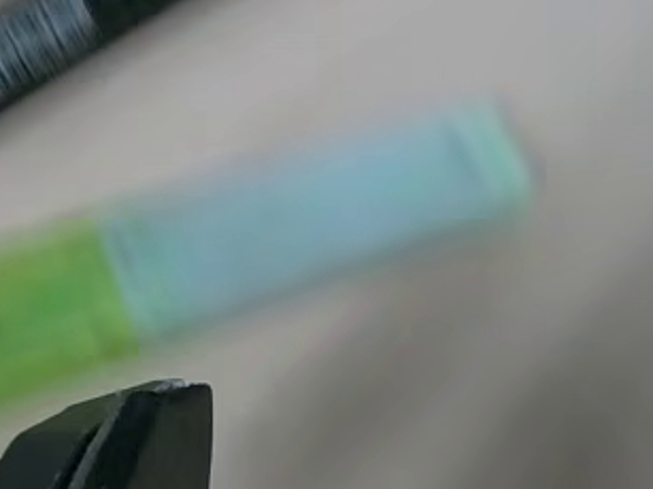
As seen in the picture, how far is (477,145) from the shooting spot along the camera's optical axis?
155mm

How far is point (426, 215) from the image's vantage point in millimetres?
148

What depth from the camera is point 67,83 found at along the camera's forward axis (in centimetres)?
16.8

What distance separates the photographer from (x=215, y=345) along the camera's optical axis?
135mm

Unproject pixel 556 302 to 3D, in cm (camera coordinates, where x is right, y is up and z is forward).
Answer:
(3.9, -1.0, 13.9)

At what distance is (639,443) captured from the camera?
12.4cm

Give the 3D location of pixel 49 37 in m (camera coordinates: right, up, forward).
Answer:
(-0.049, 0.037, 0.158)

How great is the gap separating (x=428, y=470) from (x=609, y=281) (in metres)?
0.046

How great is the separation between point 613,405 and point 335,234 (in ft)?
0.178

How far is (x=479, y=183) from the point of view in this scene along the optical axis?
0.151 m

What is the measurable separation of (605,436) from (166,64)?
107 mm

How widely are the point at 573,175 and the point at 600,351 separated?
35mm

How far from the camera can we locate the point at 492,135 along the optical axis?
15.6cm

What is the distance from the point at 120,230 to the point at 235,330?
0.090 ft

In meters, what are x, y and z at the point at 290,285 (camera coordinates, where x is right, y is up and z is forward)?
(-0.006, -0.007, 0.141)

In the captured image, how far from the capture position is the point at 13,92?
15.8cm

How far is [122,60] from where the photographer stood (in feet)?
0.557
